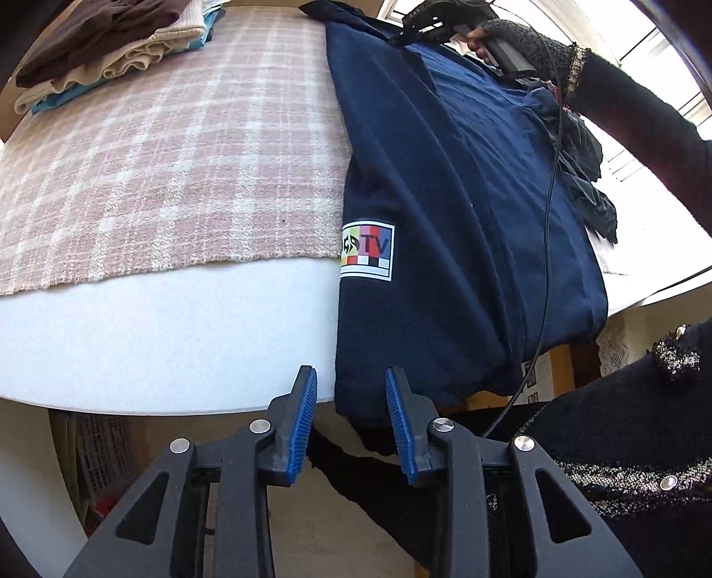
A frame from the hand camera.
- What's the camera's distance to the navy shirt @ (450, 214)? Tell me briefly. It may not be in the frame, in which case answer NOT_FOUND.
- About 0.158 m.
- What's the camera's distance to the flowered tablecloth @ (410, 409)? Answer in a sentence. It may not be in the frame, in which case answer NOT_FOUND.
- NOT_FOUND
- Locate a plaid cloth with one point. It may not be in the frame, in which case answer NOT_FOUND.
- (178, 147)
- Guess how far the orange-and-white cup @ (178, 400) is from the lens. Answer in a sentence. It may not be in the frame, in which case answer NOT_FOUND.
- NOT_FOUND
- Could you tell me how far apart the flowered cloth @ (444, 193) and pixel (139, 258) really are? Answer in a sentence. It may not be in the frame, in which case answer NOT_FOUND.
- NOT_FOUND
